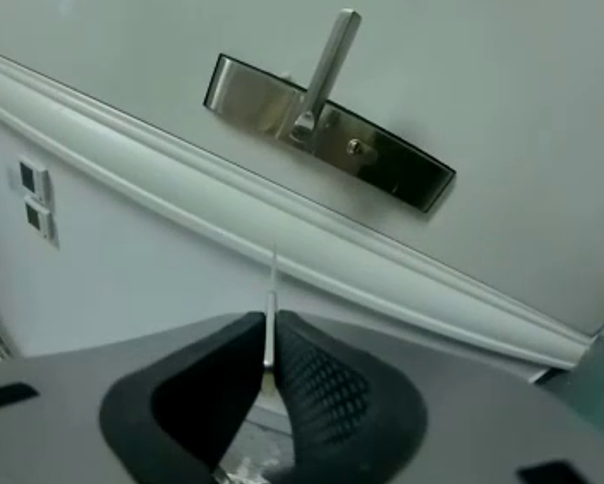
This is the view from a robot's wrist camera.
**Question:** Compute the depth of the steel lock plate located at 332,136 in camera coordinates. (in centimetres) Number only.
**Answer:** 28.9

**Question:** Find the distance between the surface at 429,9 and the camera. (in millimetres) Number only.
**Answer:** 202

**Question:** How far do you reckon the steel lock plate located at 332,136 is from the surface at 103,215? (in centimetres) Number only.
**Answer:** 42.8

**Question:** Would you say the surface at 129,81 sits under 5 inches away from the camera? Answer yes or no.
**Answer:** No

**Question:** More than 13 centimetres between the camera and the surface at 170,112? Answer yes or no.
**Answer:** Yes

